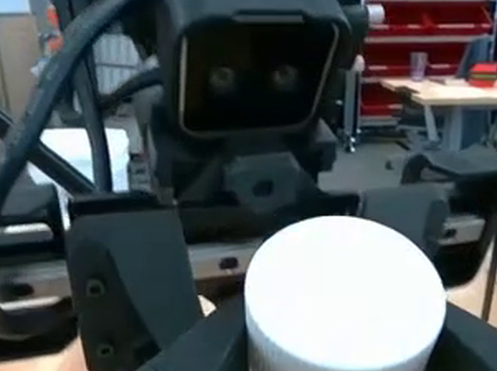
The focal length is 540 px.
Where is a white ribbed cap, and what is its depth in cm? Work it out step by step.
Position in the image: (344, 294)
Endpoints: (246, 322), (441, 322)
Span in pixels = 441 - 246 = 195 px
Real span ≈ 3.2 cm
Distance = focal length · real span / span in pixels = 540 · 3.2 / 195 = 8.9 cm
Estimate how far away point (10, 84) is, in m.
3.55
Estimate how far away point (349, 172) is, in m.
3.83
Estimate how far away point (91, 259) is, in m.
0.14
